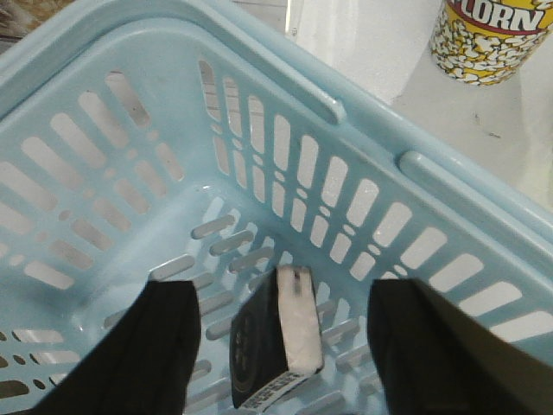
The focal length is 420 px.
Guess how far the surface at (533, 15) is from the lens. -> about 12.4 inches
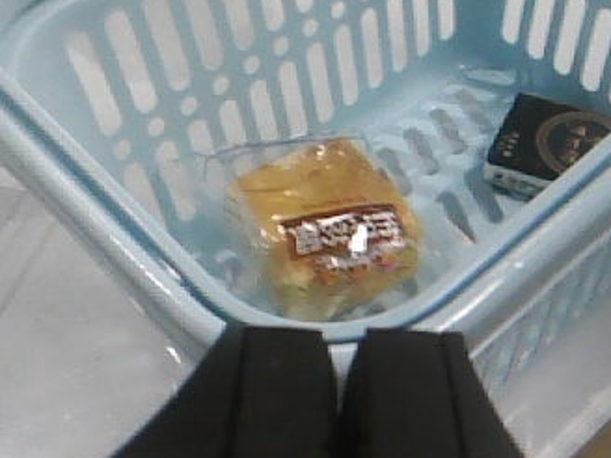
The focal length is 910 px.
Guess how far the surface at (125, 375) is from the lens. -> about 17.8 inches
